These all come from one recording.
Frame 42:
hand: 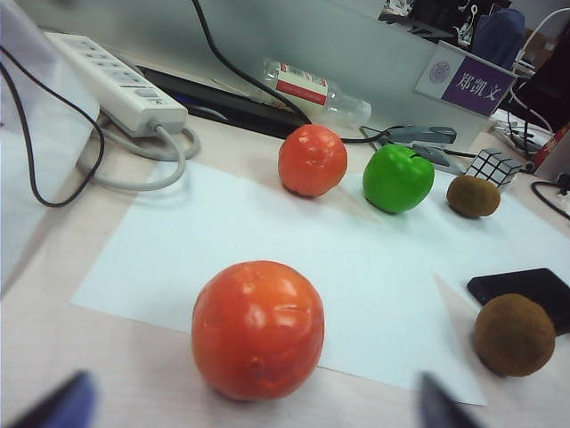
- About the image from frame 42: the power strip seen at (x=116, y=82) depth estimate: 40.5 centimeters
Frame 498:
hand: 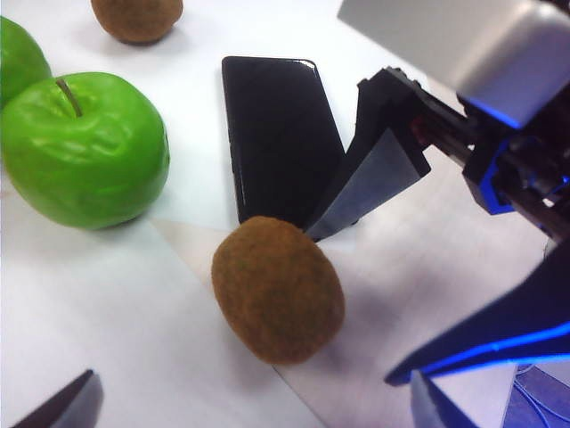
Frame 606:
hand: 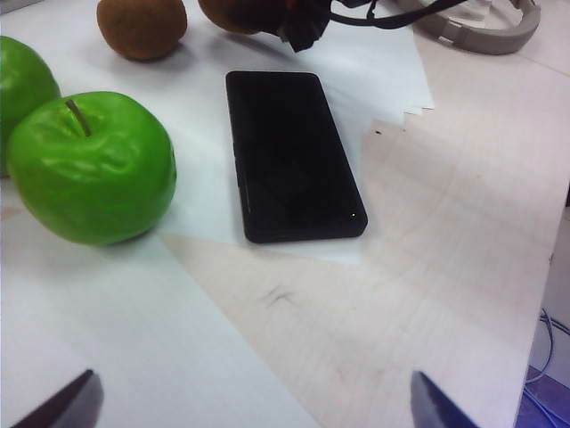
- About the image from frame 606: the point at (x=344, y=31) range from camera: 42.5 centimeters
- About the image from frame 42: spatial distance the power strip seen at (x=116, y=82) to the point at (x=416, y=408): 39.2 centimeters
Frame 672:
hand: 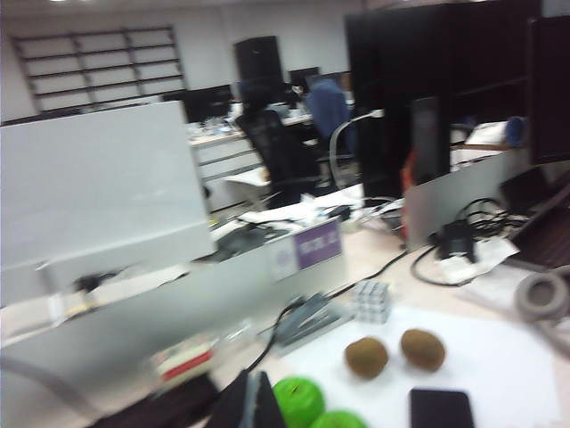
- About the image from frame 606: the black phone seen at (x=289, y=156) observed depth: 28.5 centimeters
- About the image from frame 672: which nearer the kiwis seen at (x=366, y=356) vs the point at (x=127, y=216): the kiwis seen at (x=366, y=356)
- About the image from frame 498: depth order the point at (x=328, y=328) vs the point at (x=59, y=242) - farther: the point at (x=59, y=242)
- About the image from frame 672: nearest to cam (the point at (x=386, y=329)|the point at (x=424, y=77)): the point at (x=386, y=329)
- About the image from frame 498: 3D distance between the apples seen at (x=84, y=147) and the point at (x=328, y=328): 13.5 centimeters
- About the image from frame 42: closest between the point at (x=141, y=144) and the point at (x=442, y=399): the point at (x=442, y=399)
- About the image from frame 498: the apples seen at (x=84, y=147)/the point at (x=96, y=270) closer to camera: the apples seen at (x=84, y=147)
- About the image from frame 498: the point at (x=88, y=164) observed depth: 18.3 centimeters
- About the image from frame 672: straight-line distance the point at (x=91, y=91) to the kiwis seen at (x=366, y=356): 552.6 centimeters
